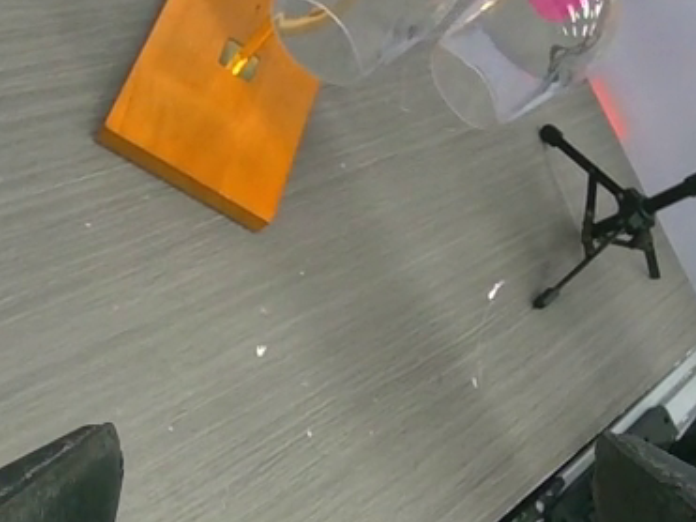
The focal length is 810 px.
Q: Of pixel column 479, row 149 and pixel column 17, row 344, which lies nearer to the camera?
A: pixel column 17, row 344
Q: Give me the depth of pixel column 38, row 104.
A: 50.3 centimetres
Q: If you stretched a string from pixel column 479, row 149 straight to pixel column 17, row 344, how long would it be?
A: 43.6 centimetres
